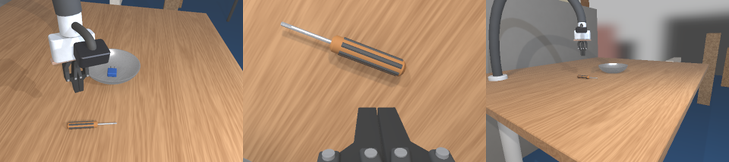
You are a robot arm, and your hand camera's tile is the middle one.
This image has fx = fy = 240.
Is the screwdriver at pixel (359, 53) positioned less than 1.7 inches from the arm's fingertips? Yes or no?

no

